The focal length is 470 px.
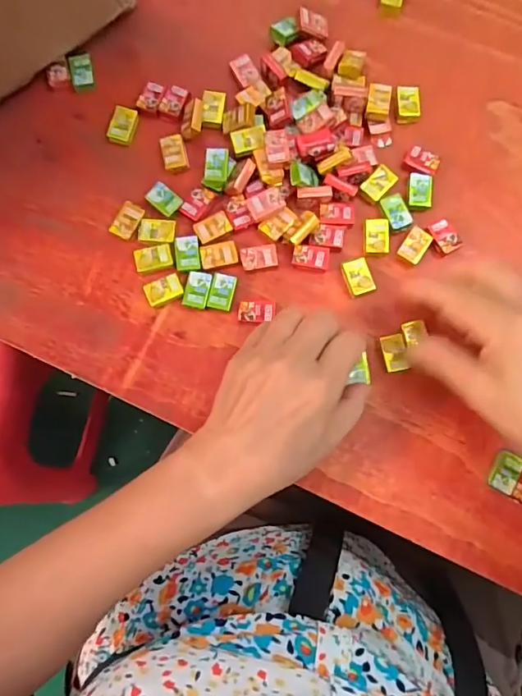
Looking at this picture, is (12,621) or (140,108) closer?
(12,621)

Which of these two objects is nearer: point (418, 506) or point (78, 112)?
point (418, 506)

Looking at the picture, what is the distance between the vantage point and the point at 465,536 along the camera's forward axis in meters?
0.31

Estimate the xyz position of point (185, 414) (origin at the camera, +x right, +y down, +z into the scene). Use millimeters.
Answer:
(-52, 46, 325)

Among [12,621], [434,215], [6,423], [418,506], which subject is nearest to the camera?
[12,621]

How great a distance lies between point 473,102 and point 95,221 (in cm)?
30.5

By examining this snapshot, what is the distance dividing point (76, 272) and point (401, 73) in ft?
0.96

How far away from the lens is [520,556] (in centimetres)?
31.3

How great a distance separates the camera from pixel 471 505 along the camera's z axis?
12.38 inches

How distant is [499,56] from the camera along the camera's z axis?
37.1 cm

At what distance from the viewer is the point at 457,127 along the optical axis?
364mm

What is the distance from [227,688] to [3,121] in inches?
16.03

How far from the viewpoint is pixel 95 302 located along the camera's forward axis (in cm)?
33.8

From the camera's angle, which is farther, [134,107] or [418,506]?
[134,107]

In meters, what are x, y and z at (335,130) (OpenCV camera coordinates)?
(0.054, -0.157, 0.340)

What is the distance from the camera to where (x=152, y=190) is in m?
0.34

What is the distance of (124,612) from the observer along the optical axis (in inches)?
14.08

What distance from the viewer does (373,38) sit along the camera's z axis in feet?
1.22

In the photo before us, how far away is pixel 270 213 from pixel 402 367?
14.2cm

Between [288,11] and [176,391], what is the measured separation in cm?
31.2

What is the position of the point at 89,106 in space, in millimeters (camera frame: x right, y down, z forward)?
(-131, -185, 360)

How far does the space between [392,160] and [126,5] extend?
9.18 inches

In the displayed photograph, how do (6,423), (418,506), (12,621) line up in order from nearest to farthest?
(12,621) < (418,506) < (6,423)
